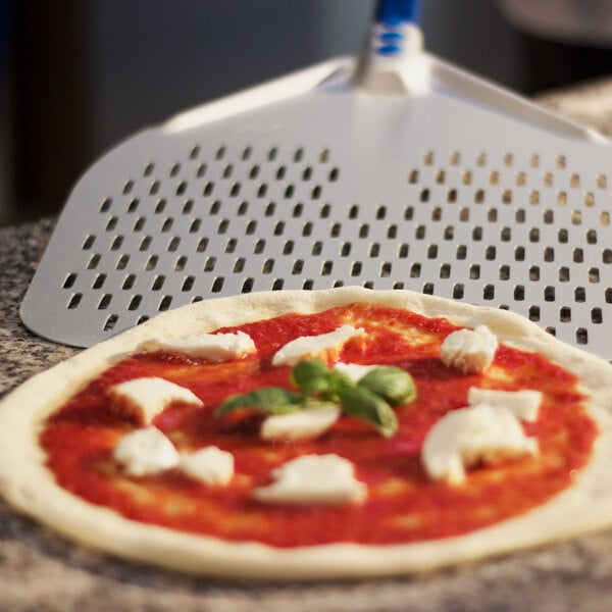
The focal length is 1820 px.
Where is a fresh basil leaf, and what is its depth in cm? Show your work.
Location: (263, 401)
Edges: (218, 406), (301, 398)
Apparent span = √((301 - 218)² + (406 - 398)²) = 83 px
Physical span ≈ 3.8 cm
Distance = focal length · physical span / apparent span = 1820 · 3.8 / 83 = 83.3 cm
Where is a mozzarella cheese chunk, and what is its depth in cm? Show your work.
Location: (205, 346)
Edges: (139, 347), (254, 345)
Apparent span = √((254 - 139)² + (347 - 345)²) = 115 px
Physical span ≈ 5.7 cm
Distance = focal length · physical span / apparent span = 1820 · 5.7 / 115 = 90.2 cm
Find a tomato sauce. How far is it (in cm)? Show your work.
Location: (347, 439)
Edges: (45, 447), (596, 430)
Apparent span = √((596 - 45)² + (447 - 430)²) = 551 px
Physical span ≈ 24.9 cm
Distance = focal length · physical span / apparent span = 1820 · 24.9 / 551 = 82.2 cm
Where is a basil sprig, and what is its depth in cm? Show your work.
Location: (336, 392)
Edges: (217, 408), (415, 394)
Apparent span = √((415 - 217)² + (408 - 394)²) = 198 px
Physical span ≈ 9.1 cm
Distance = focal length · physical span / apparent span = 1820 · 9.1 / 198 = 83.6 cm
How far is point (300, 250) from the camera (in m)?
1.02
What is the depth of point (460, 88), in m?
1.19
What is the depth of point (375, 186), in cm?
107.9
